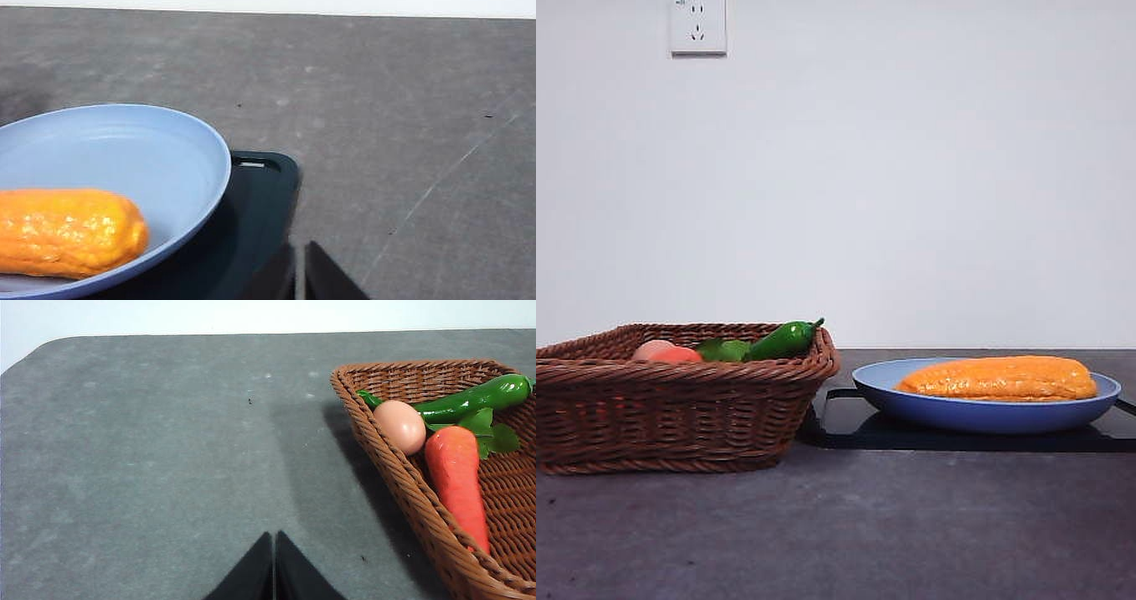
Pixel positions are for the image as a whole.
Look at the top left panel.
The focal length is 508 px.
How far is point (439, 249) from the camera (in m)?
0.311
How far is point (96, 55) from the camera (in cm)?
58.9
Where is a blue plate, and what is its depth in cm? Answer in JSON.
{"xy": [130, 149], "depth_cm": 38.6}
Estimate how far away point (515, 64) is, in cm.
56.3
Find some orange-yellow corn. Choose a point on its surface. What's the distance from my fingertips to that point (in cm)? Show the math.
Where the fingertips would meet: pixel (301, 256), depth ≈ 12.3 cm
Orange-yellow corn: pixel (34, 233), depth ≈ 26.1 cm
Ahead = object depth − fingertip depth = 26.1 − 12.3 = 13.8 cm
Right of the fingertips ≈ -13.5 cm
Down from the fingertips ≈ 2.0 cm
Distance = √(ahead² + right² + down²) = √(13.8² + (-13.5)² + 2.0²) = 19.4 cm
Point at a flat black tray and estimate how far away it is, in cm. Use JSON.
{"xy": [242, 225], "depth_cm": 32.6}
